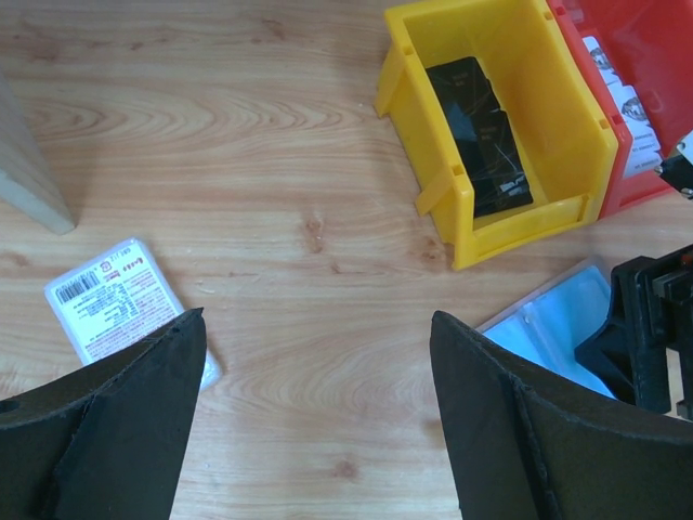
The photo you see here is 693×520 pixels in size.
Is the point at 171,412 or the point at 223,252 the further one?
the point at 223,252

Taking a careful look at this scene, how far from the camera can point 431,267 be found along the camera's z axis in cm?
36.2

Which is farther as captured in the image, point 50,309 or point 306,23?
point 306,23

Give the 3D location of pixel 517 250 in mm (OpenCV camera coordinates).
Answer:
(134, -7, 377)

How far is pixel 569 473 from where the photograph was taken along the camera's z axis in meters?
0.068

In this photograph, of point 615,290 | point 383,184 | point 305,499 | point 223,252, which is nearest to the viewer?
point 615,290

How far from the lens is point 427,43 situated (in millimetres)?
358

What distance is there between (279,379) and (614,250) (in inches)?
11.30

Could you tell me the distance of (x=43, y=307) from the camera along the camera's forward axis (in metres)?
0.311

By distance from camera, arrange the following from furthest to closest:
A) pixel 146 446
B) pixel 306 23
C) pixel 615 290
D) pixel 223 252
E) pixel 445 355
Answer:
pixel 306 23, pixel 223 252, pixel 615 290, pixel 445 355, pixel 146 446

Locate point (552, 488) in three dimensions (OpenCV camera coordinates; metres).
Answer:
(0.032, 0.035, 0.073)

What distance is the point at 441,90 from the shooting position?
0.388 m

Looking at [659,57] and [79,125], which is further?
[659,57]

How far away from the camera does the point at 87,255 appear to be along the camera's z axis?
0.323 metres

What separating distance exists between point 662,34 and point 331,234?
0.312 metres

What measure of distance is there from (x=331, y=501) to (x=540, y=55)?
34.6 centimetres

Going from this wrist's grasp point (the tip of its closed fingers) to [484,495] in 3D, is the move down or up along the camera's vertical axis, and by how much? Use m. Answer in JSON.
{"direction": "down", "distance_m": 0.032}

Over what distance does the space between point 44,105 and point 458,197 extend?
1.031 feet

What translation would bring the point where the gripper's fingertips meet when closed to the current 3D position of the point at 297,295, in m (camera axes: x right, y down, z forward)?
(-0.027, 0.007, 0.192)

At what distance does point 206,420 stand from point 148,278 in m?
0.103

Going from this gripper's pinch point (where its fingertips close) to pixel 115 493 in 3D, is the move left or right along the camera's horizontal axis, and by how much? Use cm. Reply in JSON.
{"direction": "left", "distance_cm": 3.2}

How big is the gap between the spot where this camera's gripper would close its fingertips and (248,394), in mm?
195

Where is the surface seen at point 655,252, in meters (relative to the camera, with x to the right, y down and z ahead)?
(0.254, -0.006, 0.396)

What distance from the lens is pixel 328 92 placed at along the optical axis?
38.4 centimetres

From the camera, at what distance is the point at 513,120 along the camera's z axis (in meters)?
0.397

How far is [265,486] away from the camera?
0.307 metres

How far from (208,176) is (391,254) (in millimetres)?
151
